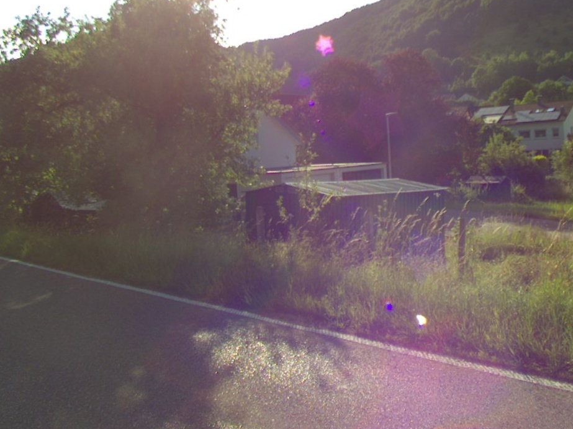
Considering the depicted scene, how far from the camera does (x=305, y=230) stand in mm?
9880

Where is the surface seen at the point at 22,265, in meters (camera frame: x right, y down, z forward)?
(-3.88, 0.71, 9.55)

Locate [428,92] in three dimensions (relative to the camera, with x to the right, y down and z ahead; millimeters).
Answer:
(9178, -7686, 39015)

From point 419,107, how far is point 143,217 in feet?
92.6

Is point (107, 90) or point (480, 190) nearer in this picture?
point (107, 90)

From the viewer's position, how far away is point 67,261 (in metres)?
9.43

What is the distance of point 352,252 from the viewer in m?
8.59

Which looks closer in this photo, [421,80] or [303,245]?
[303,245]

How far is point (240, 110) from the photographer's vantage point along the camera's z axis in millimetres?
11359

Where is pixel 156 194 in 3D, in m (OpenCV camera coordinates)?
(-2.42, -0.37, 11.81)

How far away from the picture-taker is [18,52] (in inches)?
753

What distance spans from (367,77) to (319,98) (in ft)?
12.1

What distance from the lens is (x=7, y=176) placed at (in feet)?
56.7

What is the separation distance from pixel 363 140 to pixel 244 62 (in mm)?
26532

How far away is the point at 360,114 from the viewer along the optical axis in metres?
40.1

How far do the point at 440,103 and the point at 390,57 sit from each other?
5.47 meters

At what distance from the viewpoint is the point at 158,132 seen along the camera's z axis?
11.5 metres

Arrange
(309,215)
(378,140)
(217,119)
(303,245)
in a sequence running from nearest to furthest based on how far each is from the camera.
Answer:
(303,245) → (309,215) → (217,119) → (378,140)

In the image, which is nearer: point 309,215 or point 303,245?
point 303,245

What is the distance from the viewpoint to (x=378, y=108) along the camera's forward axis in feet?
127

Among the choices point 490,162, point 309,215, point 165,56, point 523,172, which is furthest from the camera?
point 490,162

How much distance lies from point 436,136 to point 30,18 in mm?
25124

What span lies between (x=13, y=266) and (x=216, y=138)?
4202 mm
